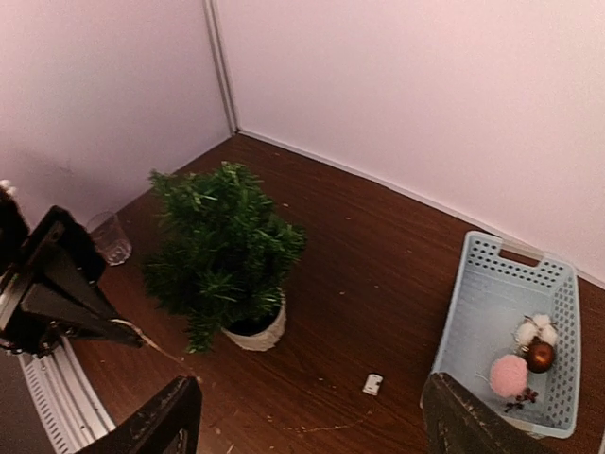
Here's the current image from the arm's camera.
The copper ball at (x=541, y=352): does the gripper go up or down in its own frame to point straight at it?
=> In gripper coordinates, pointing straight at the copper ball at (x=541, y=352) requires the gripper to move down.
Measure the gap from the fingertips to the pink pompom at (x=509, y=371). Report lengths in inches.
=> Close to 16 inches.
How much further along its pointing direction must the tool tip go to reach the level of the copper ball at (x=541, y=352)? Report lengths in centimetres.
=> It's 19 centimetres.
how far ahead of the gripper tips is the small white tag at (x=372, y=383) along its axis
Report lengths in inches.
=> Approx. 8 inches.
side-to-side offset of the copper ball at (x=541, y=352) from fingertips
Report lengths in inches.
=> Should be 13 inches right.
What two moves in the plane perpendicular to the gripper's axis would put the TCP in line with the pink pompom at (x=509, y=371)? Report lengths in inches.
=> Move the gripper 11 inches right and 9 inches down.
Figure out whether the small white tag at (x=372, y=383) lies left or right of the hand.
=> That's right.
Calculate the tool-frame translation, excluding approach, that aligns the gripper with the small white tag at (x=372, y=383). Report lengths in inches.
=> It's 3 inches right and 11 inches down.
